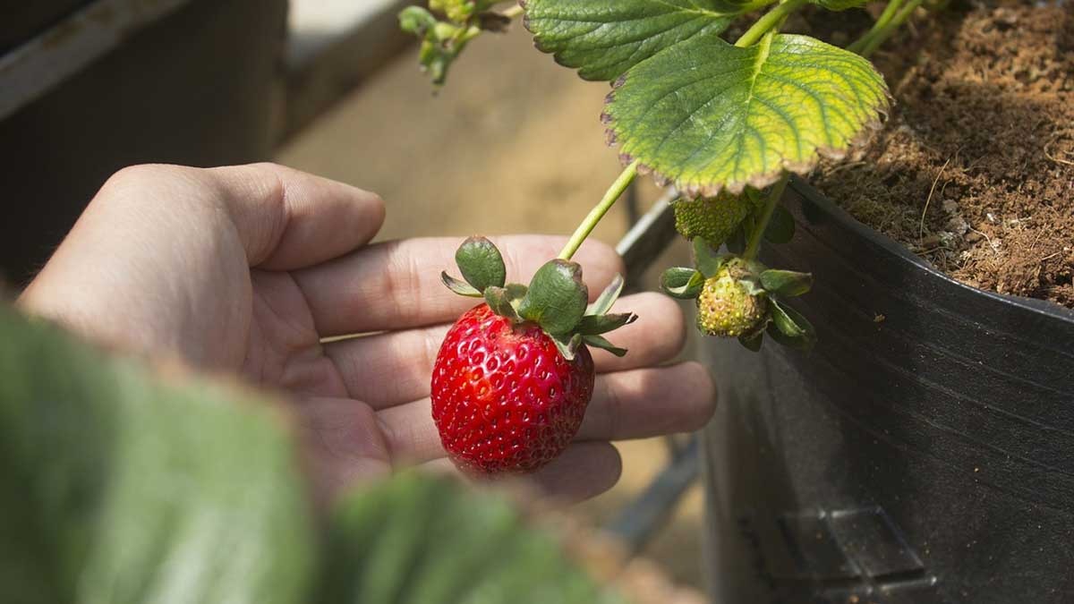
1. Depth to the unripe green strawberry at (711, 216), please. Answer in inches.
13.7 inches
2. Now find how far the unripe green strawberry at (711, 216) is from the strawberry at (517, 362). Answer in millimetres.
53 millimetres
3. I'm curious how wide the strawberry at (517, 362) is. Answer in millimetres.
34 millimetres
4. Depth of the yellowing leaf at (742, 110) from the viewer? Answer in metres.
0.344 metres
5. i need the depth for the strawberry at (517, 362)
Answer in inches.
14.0 inches
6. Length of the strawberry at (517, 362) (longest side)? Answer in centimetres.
5.0 centimetres
